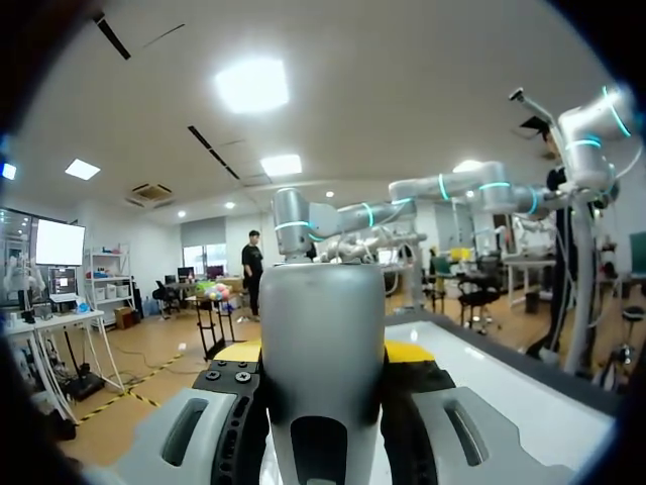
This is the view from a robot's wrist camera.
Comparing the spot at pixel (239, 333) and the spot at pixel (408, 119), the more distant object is the spot at pixel (239, 333).
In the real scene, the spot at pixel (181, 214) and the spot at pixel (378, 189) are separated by 481 centimetres, point to point.
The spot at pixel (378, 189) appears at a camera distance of 466 centimetres.
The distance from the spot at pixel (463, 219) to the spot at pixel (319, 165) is 356 centimetres.
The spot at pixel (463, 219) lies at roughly 432 centimetres from the camera.
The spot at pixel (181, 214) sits 435 centimetres from the camera.
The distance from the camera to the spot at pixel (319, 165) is 341 centimetres.
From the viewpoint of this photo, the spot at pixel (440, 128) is 231 centimetres away.
